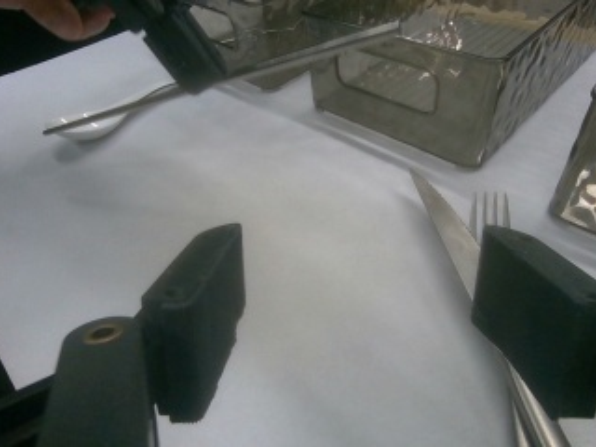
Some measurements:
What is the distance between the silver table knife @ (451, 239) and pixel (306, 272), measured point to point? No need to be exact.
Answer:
8 centimetres
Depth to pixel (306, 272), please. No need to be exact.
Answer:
22 centimetres
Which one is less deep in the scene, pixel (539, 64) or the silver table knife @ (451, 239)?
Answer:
the silver table knife @ (451, 239)
